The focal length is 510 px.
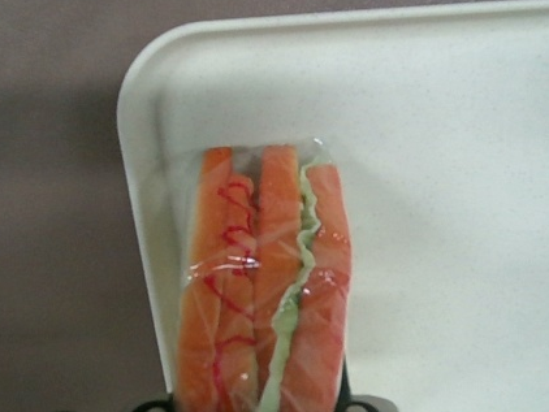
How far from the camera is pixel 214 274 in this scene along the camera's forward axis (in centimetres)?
13.2

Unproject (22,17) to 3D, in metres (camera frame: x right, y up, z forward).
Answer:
(-0.088, 0.066, 0.183)

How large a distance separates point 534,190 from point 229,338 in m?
0.136

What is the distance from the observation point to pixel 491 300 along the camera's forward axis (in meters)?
0.202

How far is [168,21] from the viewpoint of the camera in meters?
0.181

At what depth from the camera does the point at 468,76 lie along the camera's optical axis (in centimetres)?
17.8

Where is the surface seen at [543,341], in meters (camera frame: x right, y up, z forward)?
(0.115, -0.058, 0.206)

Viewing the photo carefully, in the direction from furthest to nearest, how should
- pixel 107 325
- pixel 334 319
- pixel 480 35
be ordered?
1. pixel 107 325
2. pixel 480 35
3. pixel 334 319

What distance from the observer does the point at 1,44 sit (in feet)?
0.612

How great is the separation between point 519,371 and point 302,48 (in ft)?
0.535

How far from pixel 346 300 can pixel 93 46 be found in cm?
13.0

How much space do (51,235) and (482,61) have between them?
178 mm

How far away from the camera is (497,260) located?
0.197 m

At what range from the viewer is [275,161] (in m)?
0.165

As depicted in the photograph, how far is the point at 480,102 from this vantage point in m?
0.180

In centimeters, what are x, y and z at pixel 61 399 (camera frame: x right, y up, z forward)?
(-9.5, -8.7, 23.1)

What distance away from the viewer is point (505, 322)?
204mm

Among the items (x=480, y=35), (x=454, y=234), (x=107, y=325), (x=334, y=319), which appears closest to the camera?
(x=334, y=319)

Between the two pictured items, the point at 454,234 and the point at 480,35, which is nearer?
the point at 480,35

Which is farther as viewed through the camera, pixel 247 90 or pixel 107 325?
pixel 107 325

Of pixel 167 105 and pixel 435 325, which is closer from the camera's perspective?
pixel 167 105

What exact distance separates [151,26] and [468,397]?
199 millimetres

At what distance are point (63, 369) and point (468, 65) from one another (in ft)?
0.686
